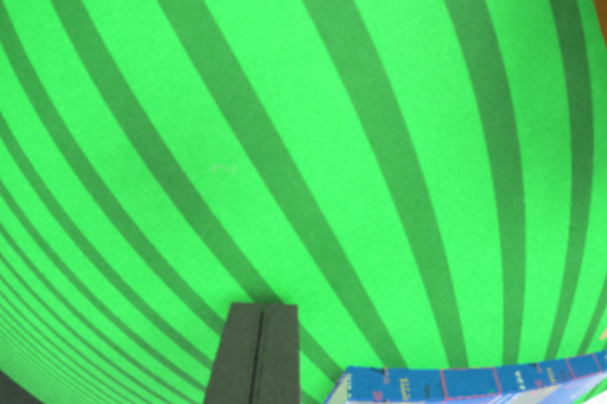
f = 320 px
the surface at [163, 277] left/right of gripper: left
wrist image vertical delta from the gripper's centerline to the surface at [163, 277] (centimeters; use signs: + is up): 1.0
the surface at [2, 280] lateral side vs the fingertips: left
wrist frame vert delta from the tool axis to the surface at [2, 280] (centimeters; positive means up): -2.6
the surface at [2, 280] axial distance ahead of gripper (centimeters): 1.6
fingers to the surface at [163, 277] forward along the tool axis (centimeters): 0.9
